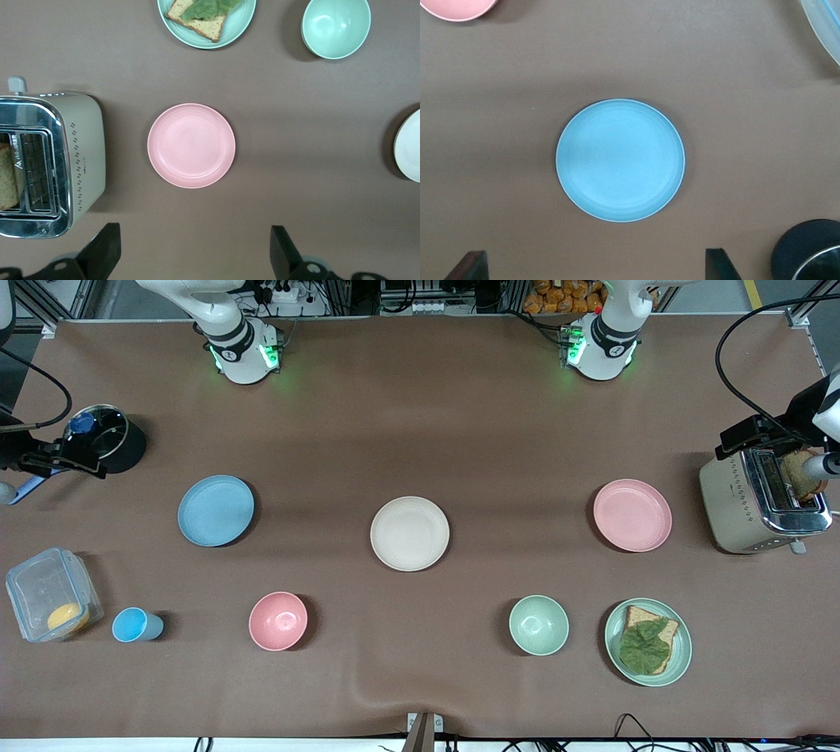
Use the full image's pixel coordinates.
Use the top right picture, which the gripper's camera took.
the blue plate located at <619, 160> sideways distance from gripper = 1 centimeter right
